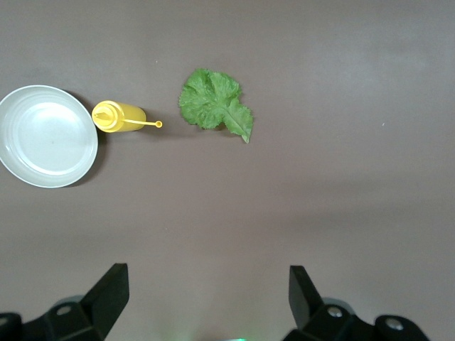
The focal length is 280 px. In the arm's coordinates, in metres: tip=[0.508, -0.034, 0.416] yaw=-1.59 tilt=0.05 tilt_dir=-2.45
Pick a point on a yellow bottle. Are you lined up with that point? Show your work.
Yellow bottle: pixel (112, 116)
Going straight down, the gripper lands at: (215, 169)
Offset right in the picture ~ -0.149 m
Offset up in the picture ~ 0.103 m
Picture right, in the arm's axes = (cos(yaw), sin(yaw)) = (cos(-1.59), sin(-1.59)) = (-0.019, -1.000)
Picture up, in the arm's axes = (-sin(yaw), cos(yaw)) = (1.000, -0.019)
Move = offset right * picture right + offset up * picture up = -0.149 * (-0.019, -1.000) + 0.103 * (1.000, -0.019) = (0.106, 0.147) m
Target = tip + move = (0.508, -0.034) + (0.106, 0.147) = (0.614, 0.113) m
Length of the move = sqrt(0.106**2 + 0.147**2) = 0.181 m
Lined up (within 0.02 m)? 0.181 >= 0.02, so no
